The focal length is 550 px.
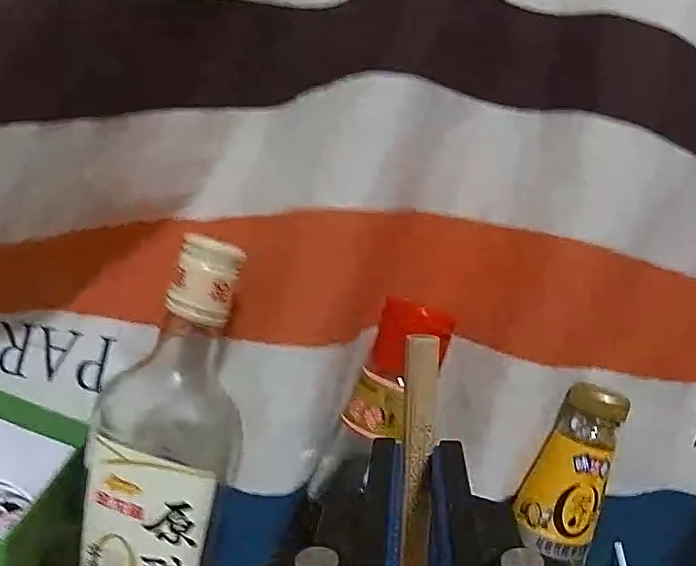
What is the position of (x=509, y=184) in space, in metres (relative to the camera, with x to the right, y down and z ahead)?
(0.083, -0.052, 0.273)

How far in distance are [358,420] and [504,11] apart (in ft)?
0.74

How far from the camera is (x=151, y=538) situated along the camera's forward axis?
0.22 metres

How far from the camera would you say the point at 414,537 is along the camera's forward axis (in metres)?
0.11

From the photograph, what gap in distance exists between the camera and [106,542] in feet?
0.71

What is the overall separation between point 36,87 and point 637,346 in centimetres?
33.0

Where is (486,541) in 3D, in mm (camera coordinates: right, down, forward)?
(23, 45, 85)

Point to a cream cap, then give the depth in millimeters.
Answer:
[206,280], 225 millimeters

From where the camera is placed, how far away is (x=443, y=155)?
27.0 centimetres

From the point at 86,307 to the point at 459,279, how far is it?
0.712ft

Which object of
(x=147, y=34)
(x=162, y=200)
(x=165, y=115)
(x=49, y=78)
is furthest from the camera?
(x=162, y=200)

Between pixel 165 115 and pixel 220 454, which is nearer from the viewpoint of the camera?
pixel 220 454

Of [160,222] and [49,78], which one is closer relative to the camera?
[49,78]

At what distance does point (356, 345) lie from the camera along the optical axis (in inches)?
10.10

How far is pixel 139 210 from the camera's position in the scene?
0.28 m

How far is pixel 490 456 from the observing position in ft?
0.86

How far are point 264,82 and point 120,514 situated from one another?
23.1cm

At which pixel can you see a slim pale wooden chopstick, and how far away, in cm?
(418,396), 11.7 cm

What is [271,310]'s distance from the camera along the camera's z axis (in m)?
0.26
